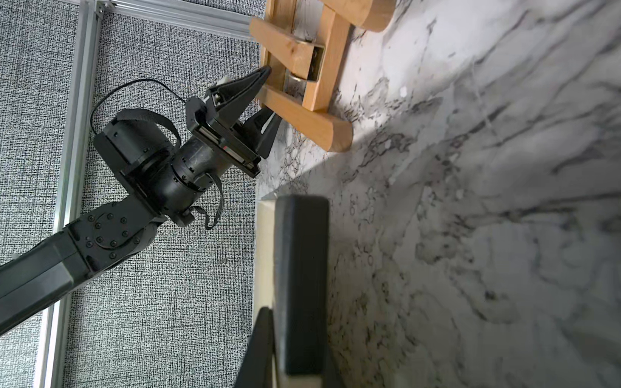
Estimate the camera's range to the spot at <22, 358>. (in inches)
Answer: Around 19.0in.
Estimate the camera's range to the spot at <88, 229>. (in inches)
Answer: Around 9.8in.
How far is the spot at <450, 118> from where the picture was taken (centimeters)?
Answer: Around 9.5cm.
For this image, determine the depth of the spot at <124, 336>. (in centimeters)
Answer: Around 55.1cm.
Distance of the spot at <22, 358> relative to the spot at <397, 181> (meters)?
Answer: Around 0.774m.
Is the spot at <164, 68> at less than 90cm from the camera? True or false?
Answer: True.
